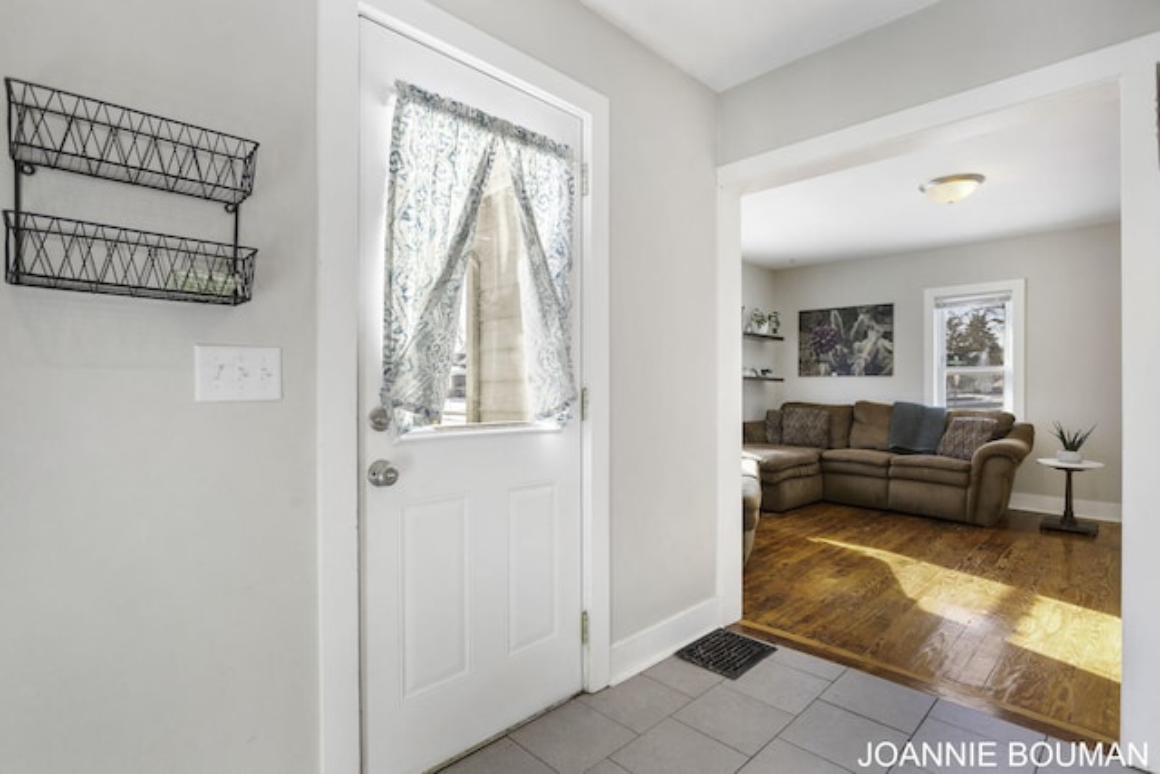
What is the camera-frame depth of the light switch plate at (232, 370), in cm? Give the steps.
Edges: (193, 373), (282, 373)
True size across the line of sight ≈ 19.7 cm
Apparent size = 282 - 193 = 89 px
Focal length ≈ 600 px
Distance = focal length * true size / apparent size = 600 * 19.7 / 89 = 132.8 cm
